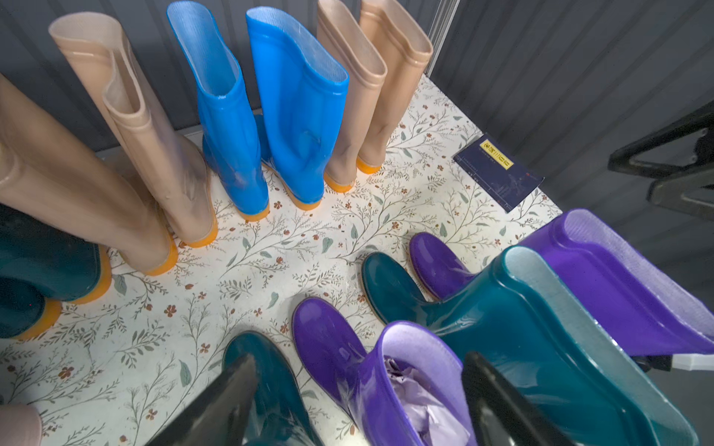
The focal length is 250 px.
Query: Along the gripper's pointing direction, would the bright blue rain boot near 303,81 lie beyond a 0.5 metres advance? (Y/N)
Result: N.
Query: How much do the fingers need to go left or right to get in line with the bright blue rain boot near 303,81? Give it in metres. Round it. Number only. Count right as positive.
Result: -0.06
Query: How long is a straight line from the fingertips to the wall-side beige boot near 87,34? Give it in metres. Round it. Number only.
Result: 0.38
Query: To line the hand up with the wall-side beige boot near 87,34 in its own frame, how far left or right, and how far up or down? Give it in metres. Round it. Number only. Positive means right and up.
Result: -0.27, 0.13
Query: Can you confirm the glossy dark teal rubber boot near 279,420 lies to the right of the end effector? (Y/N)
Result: N.
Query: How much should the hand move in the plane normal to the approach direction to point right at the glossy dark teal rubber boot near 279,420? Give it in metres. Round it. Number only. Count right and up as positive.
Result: -0.09, -0.22
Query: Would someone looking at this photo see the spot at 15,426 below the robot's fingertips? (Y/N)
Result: Y.
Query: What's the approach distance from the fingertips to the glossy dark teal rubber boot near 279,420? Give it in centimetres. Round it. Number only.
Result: 9
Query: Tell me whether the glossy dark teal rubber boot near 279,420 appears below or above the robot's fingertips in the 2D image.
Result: Below.
